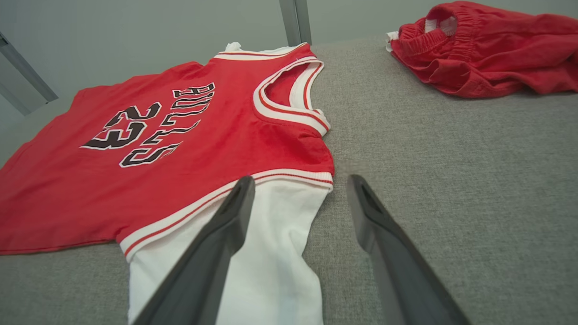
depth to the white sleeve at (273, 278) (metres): 0.131
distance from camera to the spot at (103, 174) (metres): 0.219
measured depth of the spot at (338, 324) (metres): 0.122
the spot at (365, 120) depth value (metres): 0.204
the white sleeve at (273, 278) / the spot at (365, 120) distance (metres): 0.147
